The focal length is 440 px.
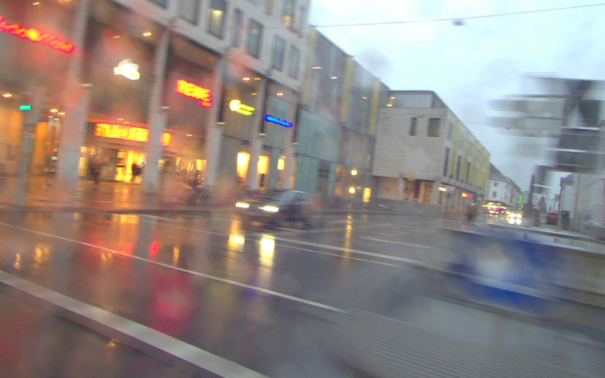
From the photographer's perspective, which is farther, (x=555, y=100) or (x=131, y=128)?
(x=131, y=128)

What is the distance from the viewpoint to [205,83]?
33057 mm

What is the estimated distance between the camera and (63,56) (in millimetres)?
23233

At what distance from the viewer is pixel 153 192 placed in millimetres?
25422

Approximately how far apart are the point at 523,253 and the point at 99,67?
26.7 m

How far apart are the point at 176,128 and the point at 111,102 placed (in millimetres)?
5777

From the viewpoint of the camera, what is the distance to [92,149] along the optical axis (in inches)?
1348

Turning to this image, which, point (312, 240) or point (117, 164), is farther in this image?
point (117, 164)

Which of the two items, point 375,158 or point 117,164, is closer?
point 117,164

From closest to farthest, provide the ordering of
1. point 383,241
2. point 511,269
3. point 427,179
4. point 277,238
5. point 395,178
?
point 511,269 < point 277,238 < point 383,241 < point 427,179 < point 395,178

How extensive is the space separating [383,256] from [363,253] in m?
0.50

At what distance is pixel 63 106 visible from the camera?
24.8 metres

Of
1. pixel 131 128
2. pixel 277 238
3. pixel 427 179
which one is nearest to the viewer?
pixel 277 238

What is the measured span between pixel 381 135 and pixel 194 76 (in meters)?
39.1

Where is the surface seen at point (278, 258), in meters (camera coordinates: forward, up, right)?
(9.33, -1.40, -0.50)

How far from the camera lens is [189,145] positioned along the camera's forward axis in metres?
35.0

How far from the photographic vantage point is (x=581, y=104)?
6.78 metres

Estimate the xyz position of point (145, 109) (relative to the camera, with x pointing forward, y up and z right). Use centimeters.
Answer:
(2833, 495, -1013)

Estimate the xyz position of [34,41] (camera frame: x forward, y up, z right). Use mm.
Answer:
(18801, 6138, -11550)

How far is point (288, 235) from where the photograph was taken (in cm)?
1447

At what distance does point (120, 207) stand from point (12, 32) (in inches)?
346

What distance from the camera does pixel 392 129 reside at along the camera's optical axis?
65152mm

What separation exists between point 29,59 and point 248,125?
18.7 metres
